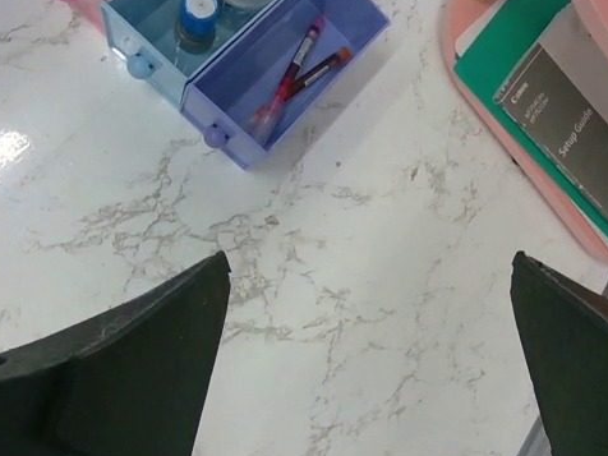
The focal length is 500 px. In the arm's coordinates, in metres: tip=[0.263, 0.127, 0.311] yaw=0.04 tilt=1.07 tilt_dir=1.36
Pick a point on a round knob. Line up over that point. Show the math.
Round knob: pixel (216, 138)
Where the gripper would land: (225, 271)
Error right in the picture ≈ -0.017 m
Error up in the picture ≈ 0.101 m
Picture right, in the arm's axes = (cos(yaw), sin(yaw)) = (cos(0.04), sin(0.04)) = (0.999, 0.040)
Picture up, in the arm's axes = (-sin(yaw), cos(yaw)) = (-0.040, 0.999)
Move = error right × picture right + error up × picture up = -0.017 × (0.999, 0.040) + 0.101 × (-0.040, 0.999) = (-0.021, 0.100) m
Goal = tip + move = (0.263, 0.127) + (-0.021, 0.100) = (0.242, 0.227) m
Distance to move = √((-0.021)² + 0.100²) = 0.102 m
Lined up before the move (within 0.02 m)? 0.102 ≥ 0.02, so no
